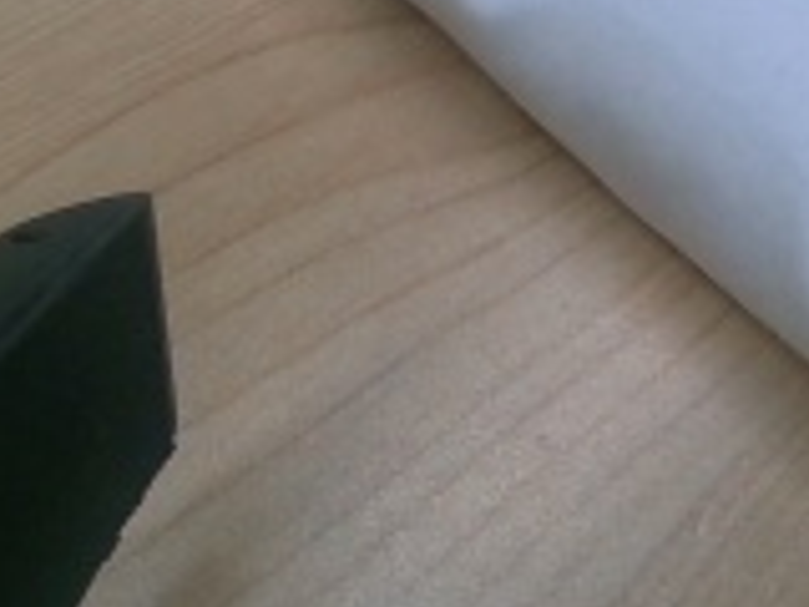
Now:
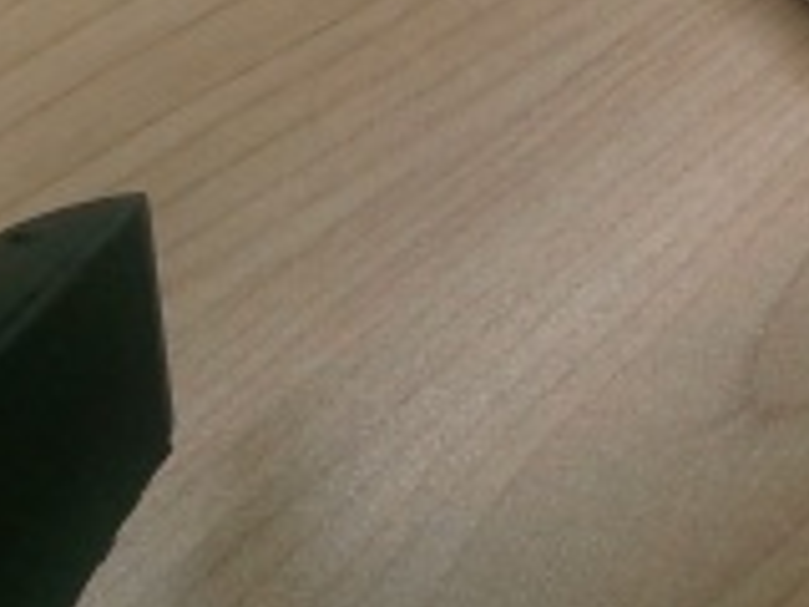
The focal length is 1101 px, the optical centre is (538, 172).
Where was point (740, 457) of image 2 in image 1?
out of view
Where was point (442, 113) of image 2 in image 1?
out of view
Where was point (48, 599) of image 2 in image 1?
on the gripper
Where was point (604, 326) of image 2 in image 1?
out of view
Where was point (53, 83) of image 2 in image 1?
out of view
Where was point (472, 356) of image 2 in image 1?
out of view
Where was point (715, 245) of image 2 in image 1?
out of view
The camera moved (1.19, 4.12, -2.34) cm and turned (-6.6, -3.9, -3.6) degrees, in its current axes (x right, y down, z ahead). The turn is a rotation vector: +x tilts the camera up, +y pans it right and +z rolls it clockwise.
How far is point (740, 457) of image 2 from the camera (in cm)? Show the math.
Match in image 1: out of view, so can't triangulate
Depth by eye ≈ 12.0 cm
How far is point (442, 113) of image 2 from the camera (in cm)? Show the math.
Match in image 1: out of view, so can't triangulate
Depth by eye ≈ 13.9 cm
